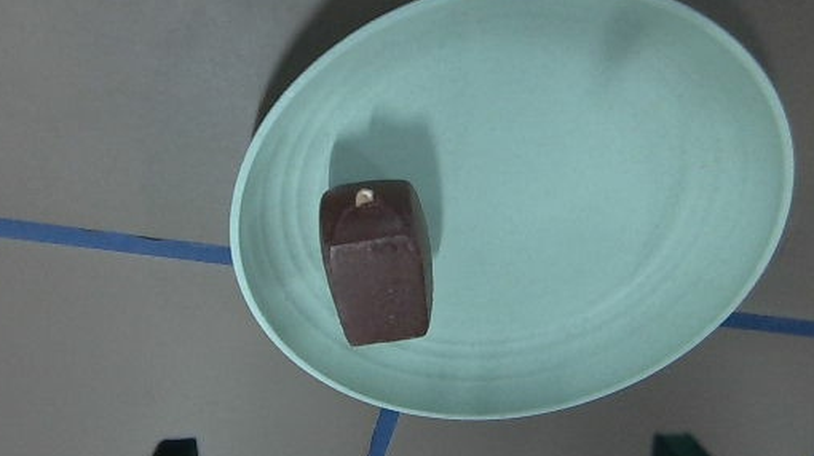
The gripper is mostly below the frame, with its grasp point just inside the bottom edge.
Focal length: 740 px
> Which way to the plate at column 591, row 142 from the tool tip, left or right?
right
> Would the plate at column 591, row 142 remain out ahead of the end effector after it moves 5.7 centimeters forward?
yes
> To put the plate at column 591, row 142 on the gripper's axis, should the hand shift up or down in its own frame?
up
